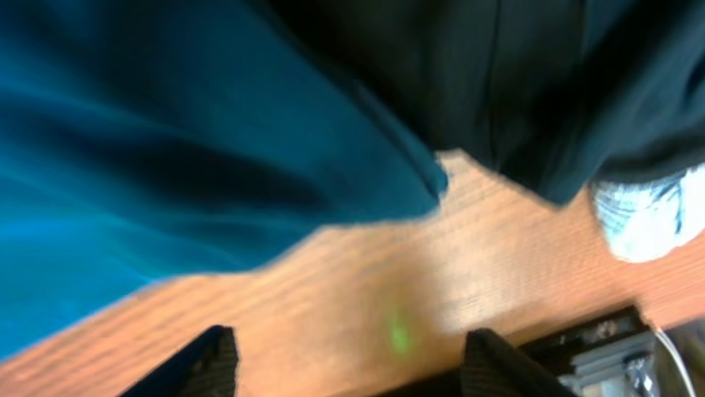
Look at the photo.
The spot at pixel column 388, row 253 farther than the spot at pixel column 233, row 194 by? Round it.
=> Around 6 centimeters deeper.
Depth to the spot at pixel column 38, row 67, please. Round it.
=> Close to 11 centimeters.
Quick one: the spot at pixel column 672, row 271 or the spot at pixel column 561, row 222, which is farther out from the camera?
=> That would be the spot at pixel column 672, row 271.
